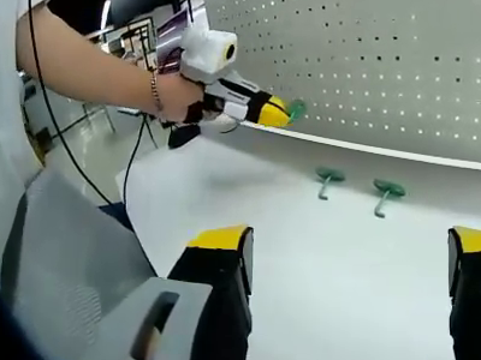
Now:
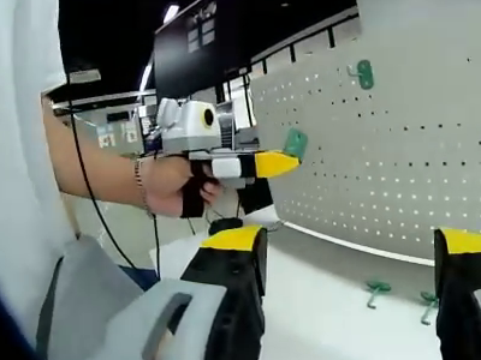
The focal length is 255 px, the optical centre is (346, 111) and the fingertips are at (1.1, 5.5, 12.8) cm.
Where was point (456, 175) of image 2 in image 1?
[409, 71]
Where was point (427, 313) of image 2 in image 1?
[380, 205]
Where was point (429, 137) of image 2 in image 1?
[382, 30]
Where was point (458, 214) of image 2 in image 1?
[413, 112]
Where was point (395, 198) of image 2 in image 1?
[346, 92]
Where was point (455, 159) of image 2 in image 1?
[408, 54]
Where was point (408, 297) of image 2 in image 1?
[361, 187]
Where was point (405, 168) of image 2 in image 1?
[357, 61]
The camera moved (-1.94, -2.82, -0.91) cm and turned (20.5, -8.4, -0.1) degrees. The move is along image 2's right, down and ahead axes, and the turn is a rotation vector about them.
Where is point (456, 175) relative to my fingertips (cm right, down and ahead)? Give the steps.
In image 1: (409, 71)
Lens distortion: too large to triangulate
Estimated depth ≈ 30.9 cm
Right of the camera ≈ 14.6 cm
Down from the camera ≈ 8.6 cm
Offset = (right, down, depth) - fingertips = (14.6, 8.6, 30.9) - (1.1, 5.5, 12.8) = (13.5, 3.1, 18.1) cm
Between the fingers? no
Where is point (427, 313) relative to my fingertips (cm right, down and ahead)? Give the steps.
In image 1: (380, 205)
Lens distortion: too large to triangulate
Estimated depth ≈ 23.5 cm
Right of the camera ≈ 10.3 cm
Down from the camera ≈ 25.8 cm
Offset = (right, down, depth) - fingertips = (10.3, 25.8, 23.5) - (1.1, 5.5, 12.8) = (9.2, 20.3, 10.7) cm
Between the fingers? no
